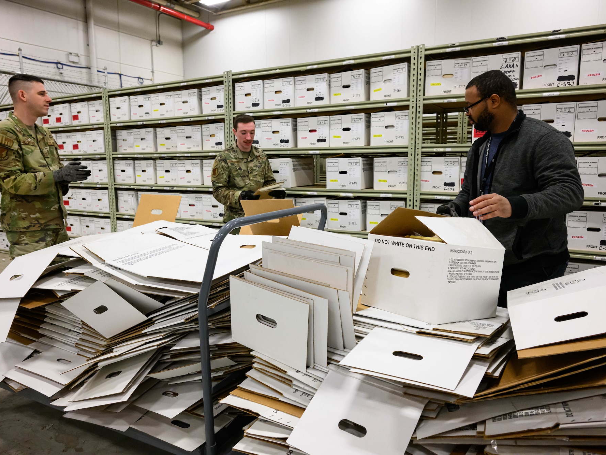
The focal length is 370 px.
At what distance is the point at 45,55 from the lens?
6.52 metres

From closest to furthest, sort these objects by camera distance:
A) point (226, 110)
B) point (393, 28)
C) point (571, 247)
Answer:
point (571, 247), point (226, 110), point (393, 28)

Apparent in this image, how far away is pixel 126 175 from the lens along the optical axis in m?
4.69

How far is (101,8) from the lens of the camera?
23.3 ft

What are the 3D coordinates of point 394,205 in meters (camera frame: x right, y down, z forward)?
(0.77, -0.18, 3.12)

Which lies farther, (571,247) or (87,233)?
(87,233)

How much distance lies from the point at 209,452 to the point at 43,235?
7.37 feet

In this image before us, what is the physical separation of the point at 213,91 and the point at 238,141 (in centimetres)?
98

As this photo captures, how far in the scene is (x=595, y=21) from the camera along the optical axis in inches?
190

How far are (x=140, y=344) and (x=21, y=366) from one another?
653 millimetres

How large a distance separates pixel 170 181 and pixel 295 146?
169 cm

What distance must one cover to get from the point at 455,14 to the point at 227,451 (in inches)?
253

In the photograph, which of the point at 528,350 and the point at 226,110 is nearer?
the point at 528,350

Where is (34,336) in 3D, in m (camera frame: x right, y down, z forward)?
(-1.16, 0.47, 1.63)

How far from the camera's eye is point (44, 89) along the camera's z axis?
2.57 meters

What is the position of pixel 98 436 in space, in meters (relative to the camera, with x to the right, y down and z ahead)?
(-0.96, 0.98, 1.78)

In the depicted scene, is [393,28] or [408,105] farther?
[393,28]

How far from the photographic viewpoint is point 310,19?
683 cm

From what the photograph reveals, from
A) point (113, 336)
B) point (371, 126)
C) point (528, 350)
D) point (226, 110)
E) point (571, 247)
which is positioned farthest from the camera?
point (226, 110)

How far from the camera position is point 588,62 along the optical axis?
242 centimetres

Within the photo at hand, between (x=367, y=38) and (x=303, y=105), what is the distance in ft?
12.4

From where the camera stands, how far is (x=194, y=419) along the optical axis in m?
1.34

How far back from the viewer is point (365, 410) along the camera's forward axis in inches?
33.4
